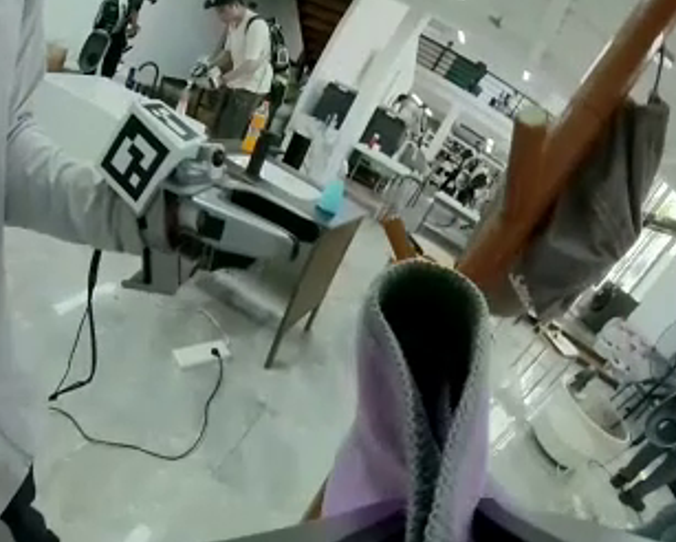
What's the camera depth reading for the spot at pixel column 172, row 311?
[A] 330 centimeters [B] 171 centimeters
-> B
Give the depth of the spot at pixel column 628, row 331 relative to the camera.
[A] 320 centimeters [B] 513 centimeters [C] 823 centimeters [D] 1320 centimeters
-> A
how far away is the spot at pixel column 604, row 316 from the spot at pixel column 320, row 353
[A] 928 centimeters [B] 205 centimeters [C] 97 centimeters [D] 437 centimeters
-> D
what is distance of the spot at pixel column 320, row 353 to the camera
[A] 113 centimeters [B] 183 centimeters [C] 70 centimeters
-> B
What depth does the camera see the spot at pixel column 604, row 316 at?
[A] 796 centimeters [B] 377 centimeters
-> B
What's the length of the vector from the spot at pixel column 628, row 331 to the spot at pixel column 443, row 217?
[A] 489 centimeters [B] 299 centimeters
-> B
